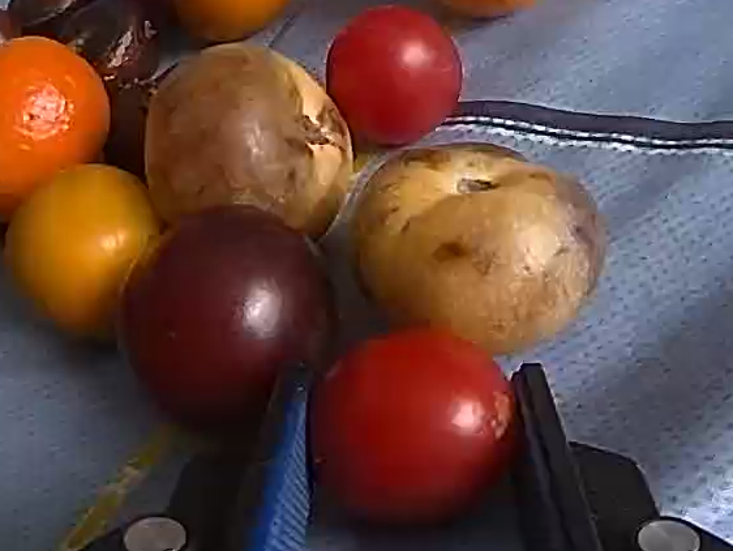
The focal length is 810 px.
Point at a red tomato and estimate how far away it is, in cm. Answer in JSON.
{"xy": [412, 435], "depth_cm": 10.4}
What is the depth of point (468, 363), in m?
0.111
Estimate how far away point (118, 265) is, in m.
0.150
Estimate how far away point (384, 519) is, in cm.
11.0
